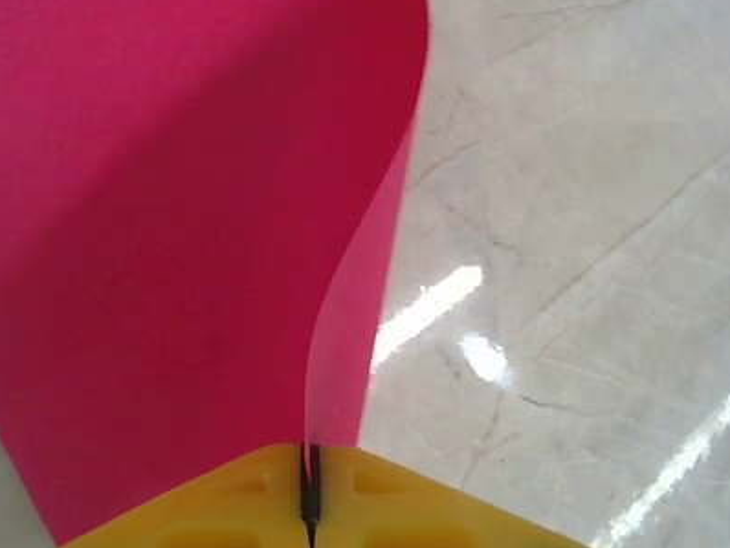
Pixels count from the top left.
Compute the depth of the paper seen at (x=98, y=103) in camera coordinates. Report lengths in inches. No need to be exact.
4 inches
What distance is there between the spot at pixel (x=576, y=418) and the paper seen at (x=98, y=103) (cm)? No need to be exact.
12 centimeters
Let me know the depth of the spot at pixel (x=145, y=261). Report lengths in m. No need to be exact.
0.11 meters
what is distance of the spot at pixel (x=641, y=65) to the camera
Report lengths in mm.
162 millimeters
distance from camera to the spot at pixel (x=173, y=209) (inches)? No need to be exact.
5 inches
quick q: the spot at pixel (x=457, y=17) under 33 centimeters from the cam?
yep
